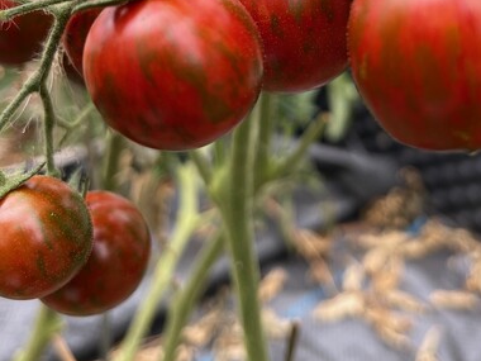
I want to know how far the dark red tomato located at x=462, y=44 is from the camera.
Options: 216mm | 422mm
216mm
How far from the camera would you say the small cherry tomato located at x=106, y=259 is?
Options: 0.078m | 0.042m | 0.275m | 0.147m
0.275m
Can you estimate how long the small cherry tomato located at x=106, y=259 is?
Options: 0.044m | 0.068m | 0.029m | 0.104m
0.029m
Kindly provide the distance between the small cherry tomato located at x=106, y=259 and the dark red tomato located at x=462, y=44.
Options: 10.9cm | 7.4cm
10.9cm
